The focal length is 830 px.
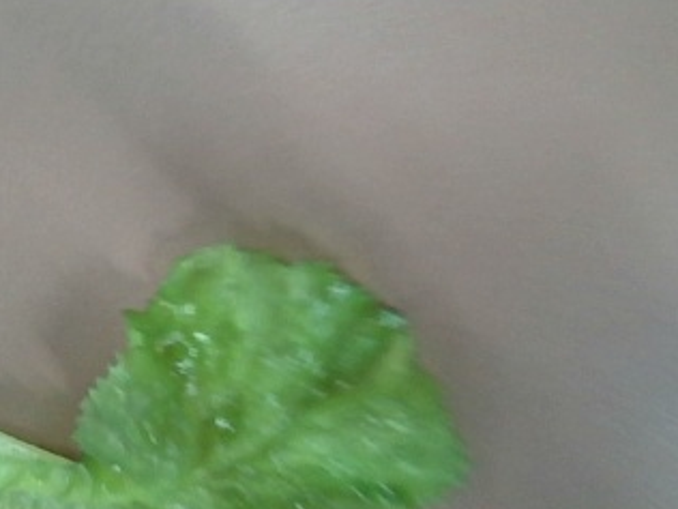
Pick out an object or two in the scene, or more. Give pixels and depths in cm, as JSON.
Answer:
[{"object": "lettuce", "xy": [258, 439], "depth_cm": 25.7}]

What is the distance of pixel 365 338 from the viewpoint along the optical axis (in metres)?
0.253

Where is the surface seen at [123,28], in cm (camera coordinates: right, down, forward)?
(-6.3, -6.6, 24.0)

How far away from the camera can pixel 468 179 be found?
248 mm

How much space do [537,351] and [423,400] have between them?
0.038 meters

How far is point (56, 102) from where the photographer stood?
24.5cm

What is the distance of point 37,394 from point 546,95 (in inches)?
7.22

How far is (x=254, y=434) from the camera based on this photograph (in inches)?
10.10

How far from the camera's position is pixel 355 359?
254 millimetres

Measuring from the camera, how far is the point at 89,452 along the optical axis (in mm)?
260

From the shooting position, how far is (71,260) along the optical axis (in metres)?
0.256

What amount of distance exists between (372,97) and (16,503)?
174mm

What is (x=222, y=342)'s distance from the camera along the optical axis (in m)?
0.248

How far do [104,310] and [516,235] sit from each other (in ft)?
0.424

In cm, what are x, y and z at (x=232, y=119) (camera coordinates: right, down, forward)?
(-3.2, -4.0, 24.5)
